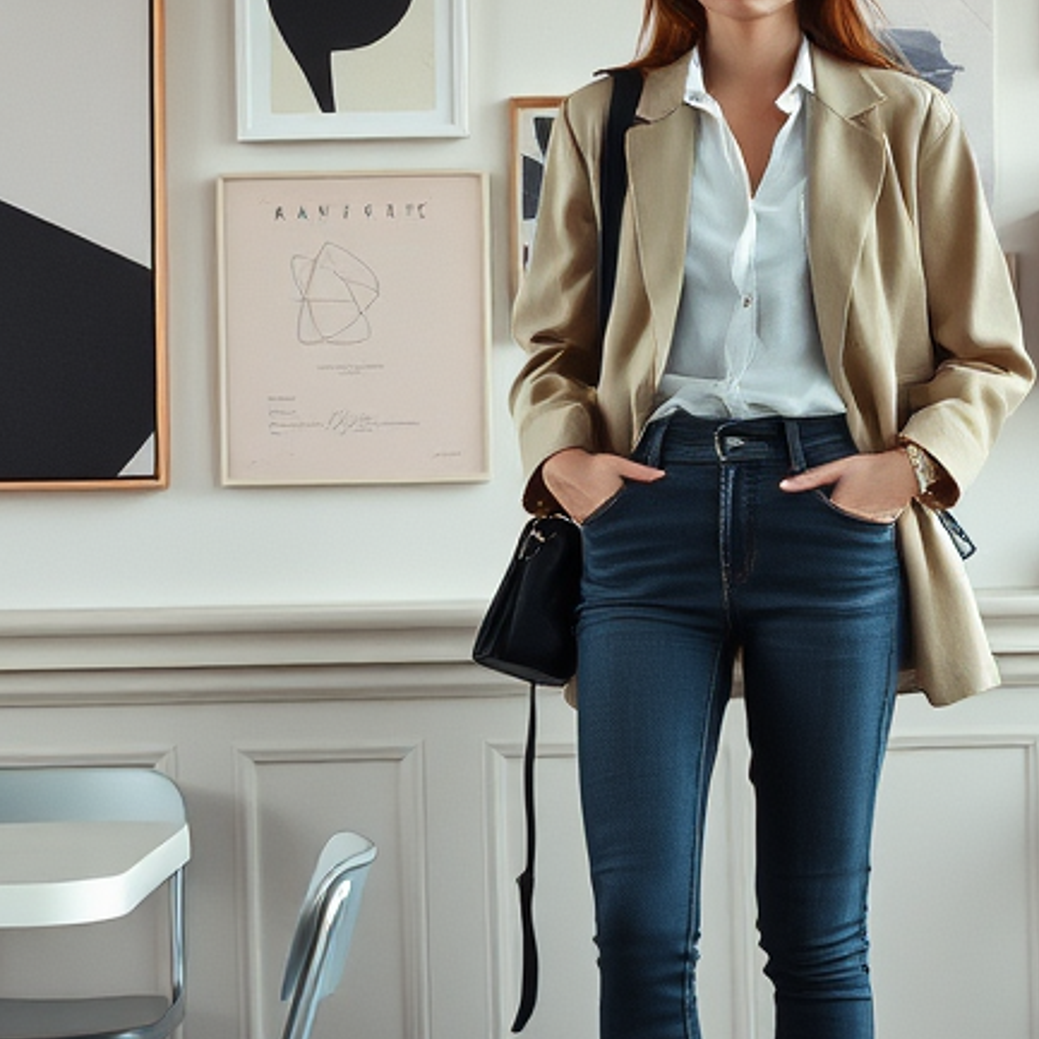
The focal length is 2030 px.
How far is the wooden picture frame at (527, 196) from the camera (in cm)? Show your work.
Edges: (555, 95), (511, 303)
Real size: about 31.5 cm
Size in the image = sqrt((555 - 511)^2 + (303 - 95)^2) = 213 px
Distance from the camera = focal length * real size / size in the image = 2030 * 31.5 / 213 = 300.2 cm
